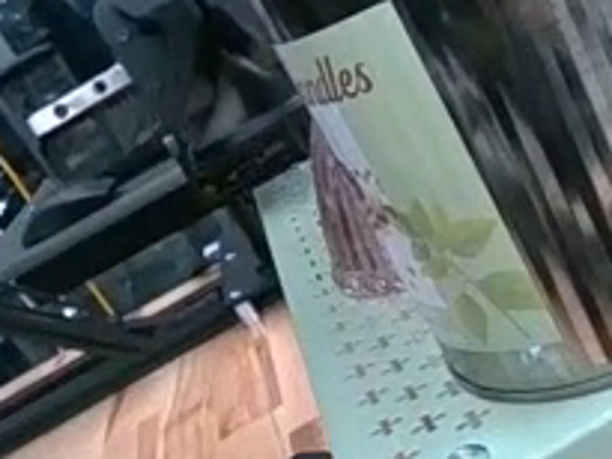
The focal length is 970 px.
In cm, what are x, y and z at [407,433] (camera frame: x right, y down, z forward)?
(2.1, 4.2, 19.7)

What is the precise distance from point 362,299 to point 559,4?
0.14 meters

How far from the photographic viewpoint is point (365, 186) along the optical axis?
0.18 metres

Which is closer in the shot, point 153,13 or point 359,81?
point 359,81

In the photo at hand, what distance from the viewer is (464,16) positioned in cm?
15.2

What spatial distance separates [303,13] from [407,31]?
1.9 cm

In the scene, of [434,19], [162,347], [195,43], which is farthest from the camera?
[162,347]

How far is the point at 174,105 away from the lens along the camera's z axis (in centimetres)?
44.8

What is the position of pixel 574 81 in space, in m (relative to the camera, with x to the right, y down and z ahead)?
(0.044, -0.024, 0.155)

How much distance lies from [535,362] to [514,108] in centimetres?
4.8

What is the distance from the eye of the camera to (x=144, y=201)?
3.773ft

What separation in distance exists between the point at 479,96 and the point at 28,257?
3.497ft

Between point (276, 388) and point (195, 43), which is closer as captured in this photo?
point (195, 43)

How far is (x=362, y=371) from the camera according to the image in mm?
235

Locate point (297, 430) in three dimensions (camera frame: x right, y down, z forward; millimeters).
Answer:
(-4, 115, 548)

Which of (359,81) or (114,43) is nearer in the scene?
(359,81)

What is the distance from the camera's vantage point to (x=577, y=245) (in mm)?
163

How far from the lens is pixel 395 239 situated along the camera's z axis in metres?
0.18

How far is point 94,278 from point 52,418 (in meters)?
0.41

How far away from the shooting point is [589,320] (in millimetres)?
167

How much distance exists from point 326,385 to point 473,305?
7.3 cm

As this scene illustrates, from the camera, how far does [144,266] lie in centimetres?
119.8

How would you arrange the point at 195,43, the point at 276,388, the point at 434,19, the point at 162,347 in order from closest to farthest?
the point at 434,19 → the point at 195,43 → the point at 276,388 → the point at 162,347
